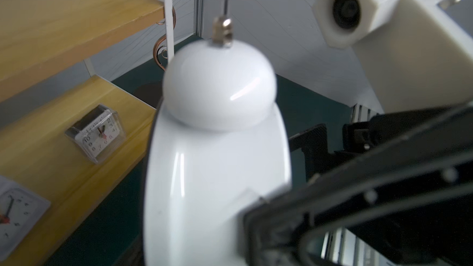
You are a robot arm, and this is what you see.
Where does the square clock seen at [97, 133] sit laterally compared with the fingertips in millimeters? Just the number. Count right as positive. -153
Distance from the jaw tips to the square clock seen at [97, 133] along the approach axis in millimeters? Just the number. 147
